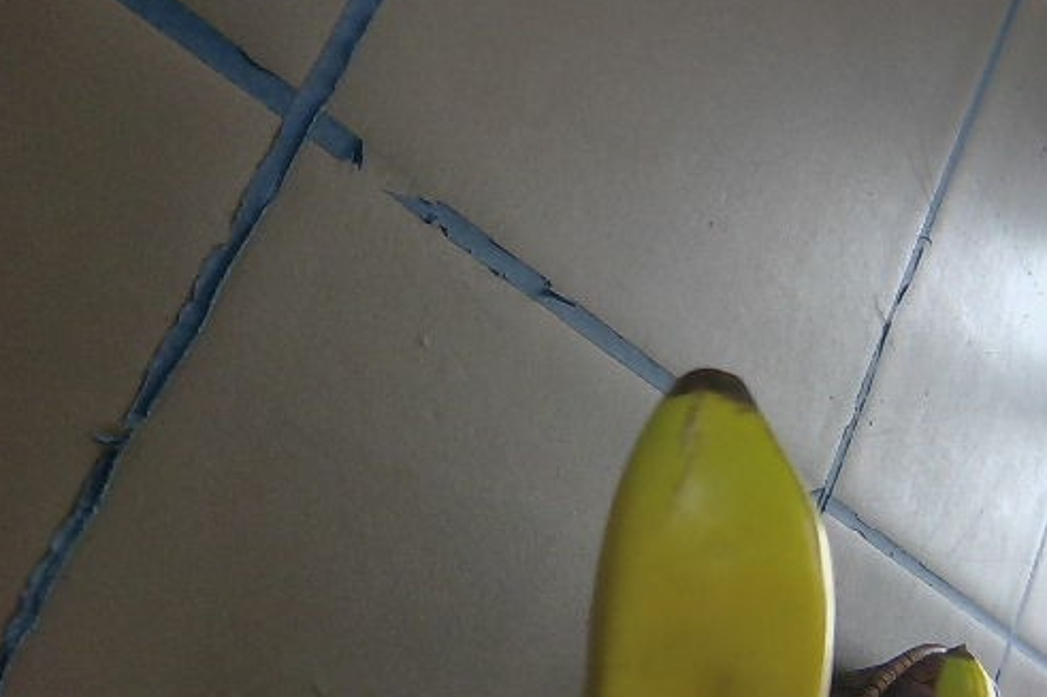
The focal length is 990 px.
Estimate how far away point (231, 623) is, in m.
0.313
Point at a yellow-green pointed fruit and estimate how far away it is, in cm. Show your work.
Position in the image: (713, 608)
Opposite edges: (598, 591), (831, 611)
Size in the image = sqrt((831 - 598)^2 + (611 - 591)^2) = 234 px
Physical size ≈ 3.1 cm
Depth = focal length * physical size / size in the image = 990 * 3.1 / 234 = 13.1 cm
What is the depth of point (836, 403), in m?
0.570
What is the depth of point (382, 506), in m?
0.349
